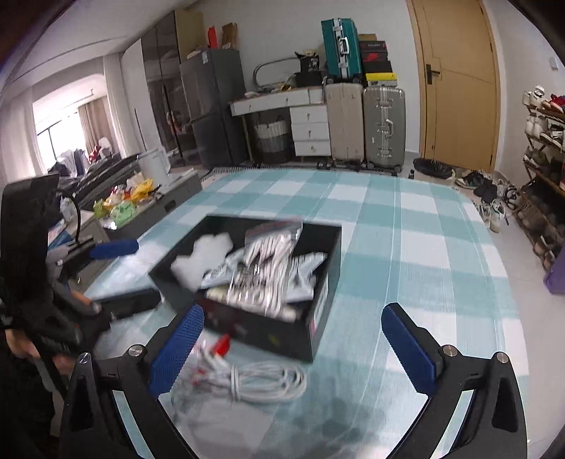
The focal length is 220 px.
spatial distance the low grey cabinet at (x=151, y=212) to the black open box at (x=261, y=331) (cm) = 95.4
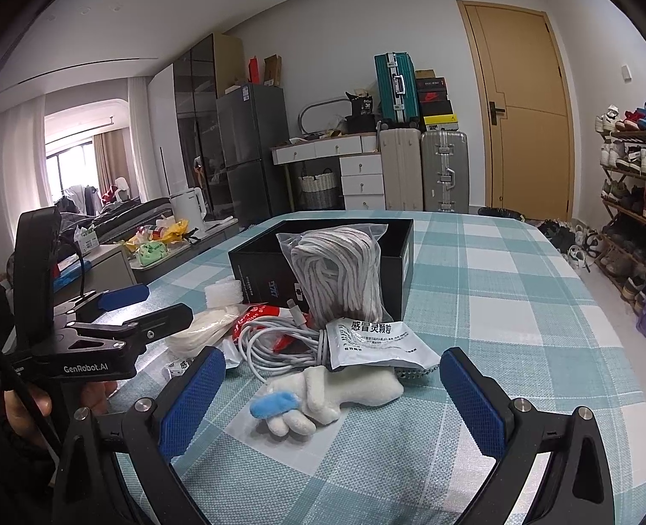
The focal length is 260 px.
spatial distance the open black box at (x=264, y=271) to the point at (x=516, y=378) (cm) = 24.5
